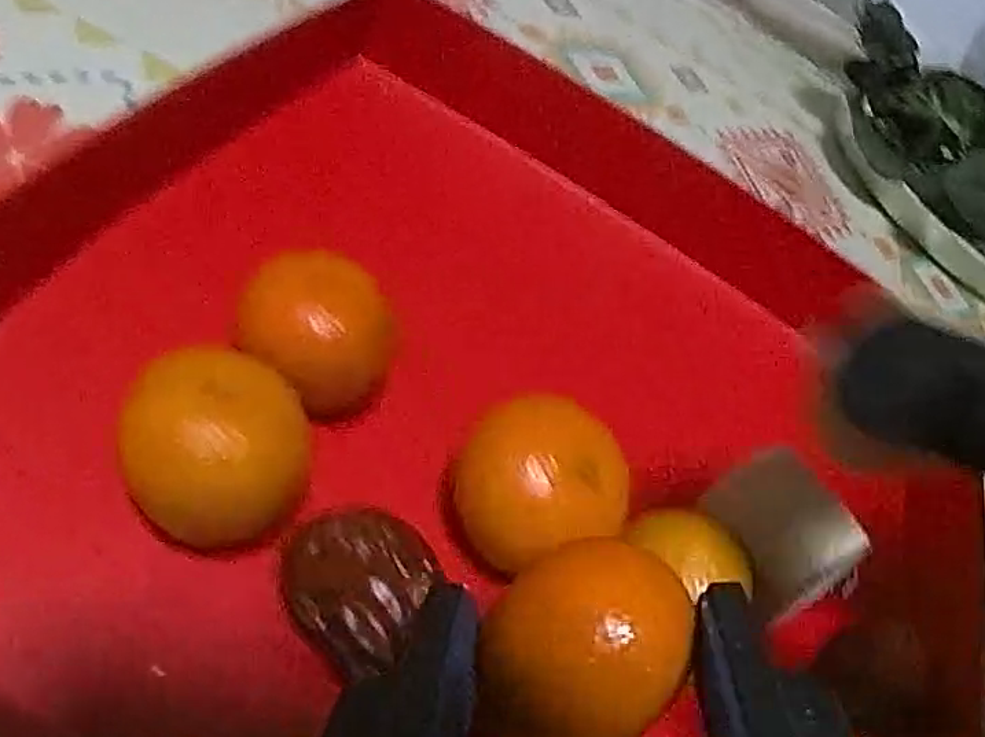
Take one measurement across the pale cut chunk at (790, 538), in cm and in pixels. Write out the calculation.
True size ≈ 3.4 cm
Edge pixels: (748, 460), (822, 598)
Size in the image = √((822 − 748)² + (598 − 460)²) = 157 px
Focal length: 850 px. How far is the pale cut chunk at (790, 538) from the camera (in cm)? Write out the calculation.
Depth = focal length × true size / size in the image = 850 × 3.4 / 157 = 18.4 cm
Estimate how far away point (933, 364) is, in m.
0.11
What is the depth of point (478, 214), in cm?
24.0
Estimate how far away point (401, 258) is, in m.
0.21
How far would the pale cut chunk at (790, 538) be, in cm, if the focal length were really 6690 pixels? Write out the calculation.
Depth = focal length × true size / size in the image = 6690 × 3.4 / 157 = 144.9 cm
